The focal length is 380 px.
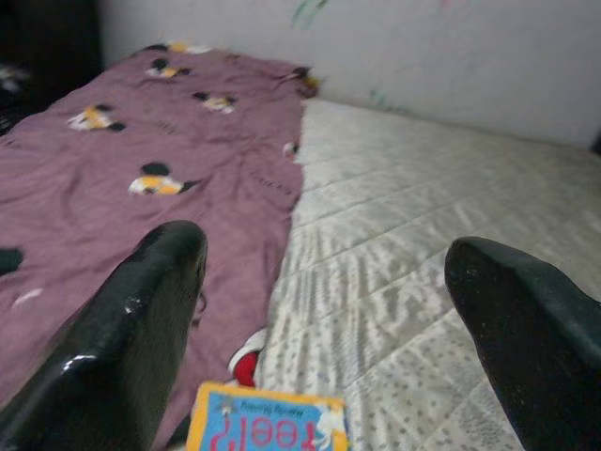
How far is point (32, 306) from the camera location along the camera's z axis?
0.364m

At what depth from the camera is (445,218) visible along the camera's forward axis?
0.826 m

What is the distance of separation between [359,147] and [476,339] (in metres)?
1.012

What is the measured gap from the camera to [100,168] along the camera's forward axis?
2.377ft

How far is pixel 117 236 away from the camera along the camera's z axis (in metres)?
0.570

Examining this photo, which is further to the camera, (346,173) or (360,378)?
(346,173)

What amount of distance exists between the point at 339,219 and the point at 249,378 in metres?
0.393

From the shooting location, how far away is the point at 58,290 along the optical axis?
39.0cm

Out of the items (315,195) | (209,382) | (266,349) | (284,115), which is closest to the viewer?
(209,382)

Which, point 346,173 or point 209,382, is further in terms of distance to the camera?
point 346,173

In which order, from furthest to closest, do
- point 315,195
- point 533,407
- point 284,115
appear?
point 284,115 > point 315,195 > point 533,407

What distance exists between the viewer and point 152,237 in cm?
8.7

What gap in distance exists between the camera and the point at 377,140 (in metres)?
1.131

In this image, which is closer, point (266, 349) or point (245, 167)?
point (266, 349)

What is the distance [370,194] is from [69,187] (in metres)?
0.585

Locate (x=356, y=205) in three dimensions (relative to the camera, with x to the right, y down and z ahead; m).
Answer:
(0.111, -0.042, 0.805)

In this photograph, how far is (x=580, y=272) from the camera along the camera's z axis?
750 millimetres

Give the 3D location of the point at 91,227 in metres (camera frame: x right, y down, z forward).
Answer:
(-0.323, 0.004, 0.579)

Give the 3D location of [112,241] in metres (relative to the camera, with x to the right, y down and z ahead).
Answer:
(-0.280, 0.024, 0.558)

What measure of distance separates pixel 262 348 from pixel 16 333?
0.810ft

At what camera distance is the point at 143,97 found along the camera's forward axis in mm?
1008

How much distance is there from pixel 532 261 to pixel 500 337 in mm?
17

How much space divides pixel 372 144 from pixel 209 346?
2.685 ft
